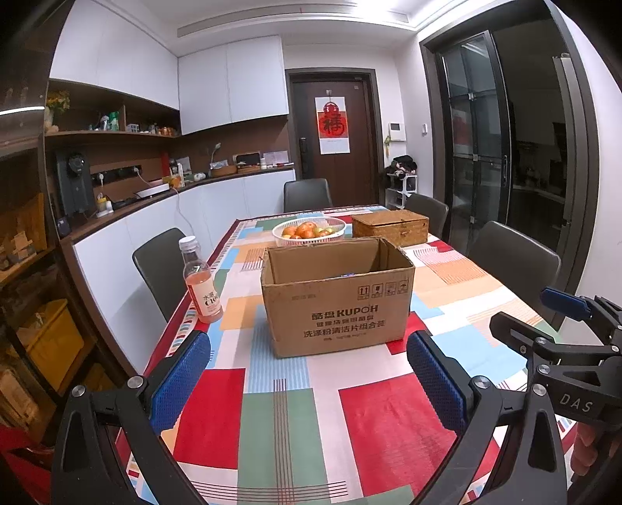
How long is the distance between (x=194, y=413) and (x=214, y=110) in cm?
226.3

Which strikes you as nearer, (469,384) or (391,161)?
(469,384)

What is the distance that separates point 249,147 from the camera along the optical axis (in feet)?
7.085

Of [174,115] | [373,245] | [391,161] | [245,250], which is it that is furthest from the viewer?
[391,161]

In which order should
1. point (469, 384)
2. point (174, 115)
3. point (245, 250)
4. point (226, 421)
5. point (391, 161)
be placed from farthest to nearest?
point (391, 161)
point (174, 115)
point (245, 250)
point (226, 421)
point (469, 384)

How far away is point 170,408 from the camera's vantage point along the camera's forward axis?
69 mm

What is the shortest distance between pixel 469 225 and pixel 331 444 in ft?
6.655

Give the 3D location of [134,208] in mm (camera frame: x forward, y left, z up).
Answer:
(1016, 938, 303)

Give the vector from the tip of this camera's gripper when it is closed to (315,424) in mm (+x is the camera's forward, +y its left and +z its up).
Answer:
(146, -11, -185)

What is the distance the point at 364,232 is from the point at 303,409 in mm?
607

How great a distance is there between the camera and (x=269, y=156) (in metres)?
2.190

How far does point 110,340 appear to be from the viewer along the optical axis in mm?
766

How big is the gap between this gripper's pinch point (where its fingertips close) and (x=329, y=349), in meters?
0.287

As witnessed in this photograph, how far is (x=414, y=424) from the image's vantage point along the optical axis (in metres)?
0.250

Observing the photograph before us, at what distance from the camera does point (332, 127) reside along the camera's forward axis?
91.50 inches

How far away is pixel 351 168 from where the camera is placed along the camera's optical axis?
2549 millimetres

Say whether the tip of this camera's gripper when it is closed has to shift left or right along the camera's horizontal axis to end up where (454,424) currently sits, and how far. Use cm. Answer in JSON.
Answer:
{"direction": "right", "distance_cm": 5.2}

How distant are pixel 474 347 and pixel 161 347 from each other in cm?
63.0

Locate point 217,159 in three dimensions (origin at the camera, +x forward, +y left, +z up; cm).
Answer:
(216.5, 92.7, 107.9)

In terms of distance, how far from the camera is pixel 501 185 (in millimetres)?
1166

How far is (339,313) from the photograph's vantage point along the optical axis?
0.358 metres

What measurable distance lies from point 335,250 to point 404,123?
2.486 m

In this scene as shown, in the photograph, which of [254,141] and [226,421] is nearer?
[226,421]

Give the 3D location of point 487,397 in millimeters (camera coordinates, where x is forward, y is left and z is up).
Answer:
(57, -63, -47)

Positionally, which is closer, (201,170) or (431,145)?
(431,145)

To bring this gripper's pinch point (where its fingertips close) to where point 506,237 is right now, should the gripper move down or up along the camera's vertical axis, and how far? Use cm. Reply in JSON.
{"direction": "up", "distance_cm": 12.6}

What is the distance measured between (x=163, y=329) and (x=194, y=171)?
1.734 m
